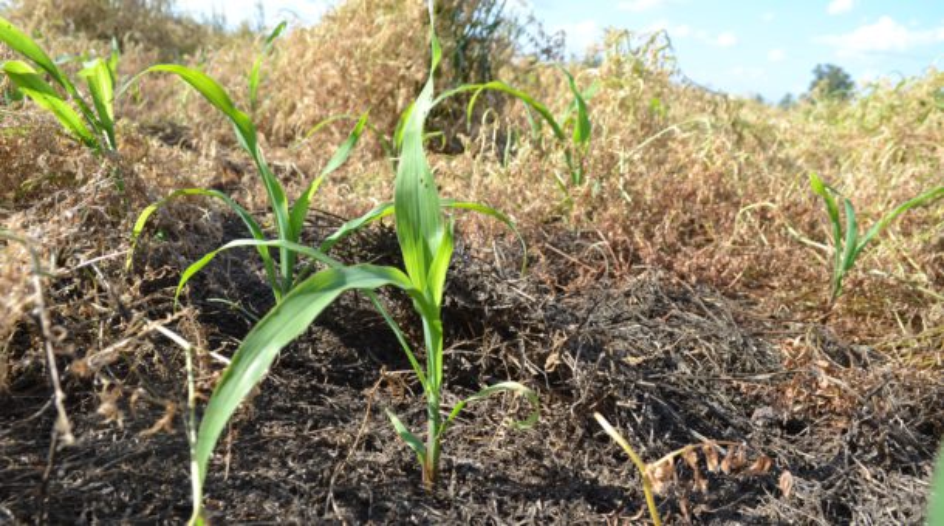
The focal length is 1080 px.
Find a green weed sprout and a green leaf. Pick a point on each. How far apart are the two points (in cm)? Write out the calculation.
Green weed sprout: at (270, 183), depth ~ 102.1 cm
Green leaf: at (418, 187), depth ~ 91.4 cm
Difference in the image plane ~ 14.6 cm
Depth difference = 102.1 - 91.4 = 10.7 cm
Distance = sqrt(difference in the image plane**2 + depth difference**2) = sqrt(14.6**2 + 10.7**2) = 18.1 cm
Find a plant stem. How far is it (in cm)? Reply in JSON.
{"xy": [432, 443], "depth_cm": 93.9}
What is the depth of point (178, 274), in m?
1.11
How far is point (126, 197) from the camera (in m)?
1.13
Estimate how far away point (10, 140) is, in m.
1.13
